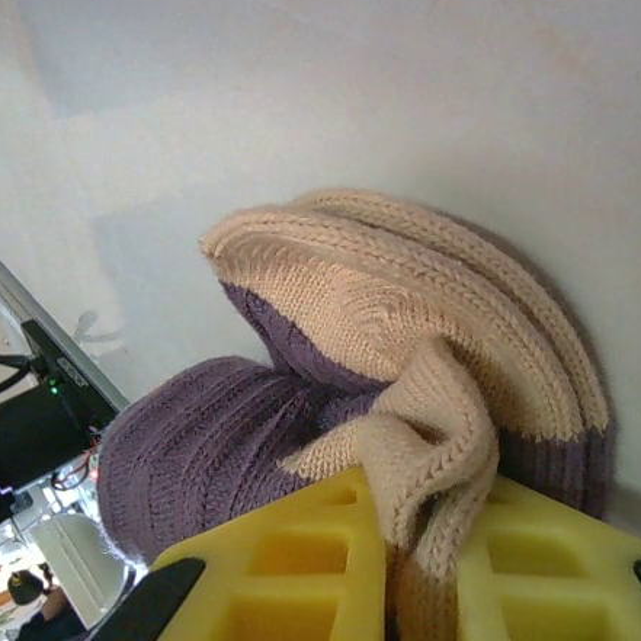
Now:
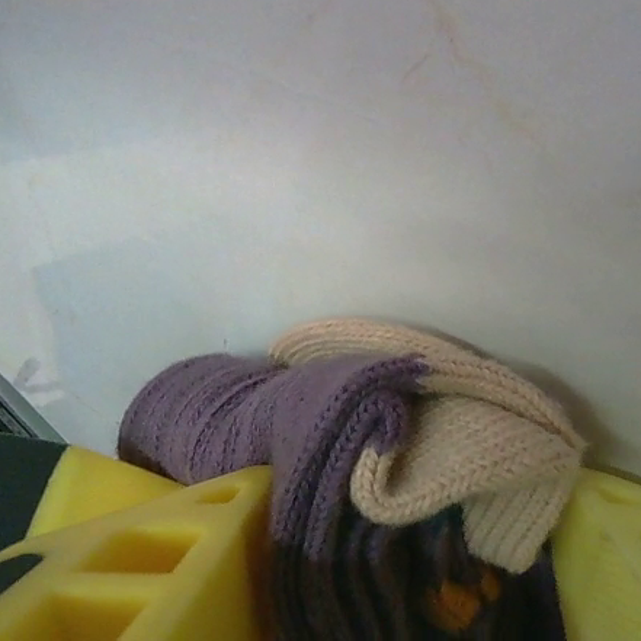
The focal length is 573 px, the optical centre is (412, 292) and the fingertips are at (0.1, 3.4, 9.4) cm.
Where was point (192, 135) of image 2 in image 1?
[212, 81]
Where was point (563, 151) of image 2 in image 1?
[616, 88]
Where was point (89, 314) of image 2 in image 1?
[131, 269]
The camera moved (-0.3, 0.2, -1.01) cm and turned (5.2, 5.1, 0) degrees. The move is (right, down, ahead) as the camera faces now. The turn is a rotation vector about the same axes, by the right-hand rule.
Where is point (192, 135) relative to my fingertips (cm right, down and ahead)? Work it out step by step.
In image 1: (212, 81)
Lens distortion: small
Corrected for the turn = (212, 81) rotated by (-5.2, -5.1, 0) degrees = (160, 132)
Parallax in x = 160 - 192 = -32 px
Pixels from centre = 160 - 412 = -252 px
Depth = (focal length * move right - pixels from centre * move ahead) / parallax = (573 * (-0.3) - (-252) * (-1.01)) / (-32) = (-171.9 - 254.52) / (-32) = -426.42 / (-32) = 13.3 cm
Right of the camera = (x - centre x) * depth / focal length = (192 - 412) * 13.3 / 573 = -5.1 cm
Down from the camera = (y - centre y) * depth / focal length = (135 - 292) * 13.3 / 573 = -3.6 cm
From the fingertips = (right, down, depth) - fingertips = (-5.1, -3.6, 13.3) - (0.1, 3.4, 9.4) = (-5.2, -7.0, 3.9) cm
Is that point where the fingertips would close? no
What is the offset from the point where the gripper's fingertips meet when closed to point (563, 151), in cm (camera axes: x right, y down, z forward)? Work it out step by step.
In image 1: (616, 88)
Lens distortion: small
Corrected for the turn = (616, 88) rotated by (-5.2, -5.1, 0) degrees = (556, 149)
Parallax in x = 556 - 563 = -7 px, too small to triangulate
Estimated depth ~ 7.7 cm
Right of the camera = (x - centre x) * depth / focal length = (563 - 412) * 7.7 / 573 = 2.0 cm
Down from the camera = (y - centre y) * depth / focal length = (151 - 292) * 7.7 / 573 = -1.9 cm
From the fingertips = (right, down, depth) - fingertips = (2.0, -1.9, 7.7) - (0.1, 3.4, 9.4) = (1.9, -5.3, -1.7) cm
Is that point where the fingertips would close? no
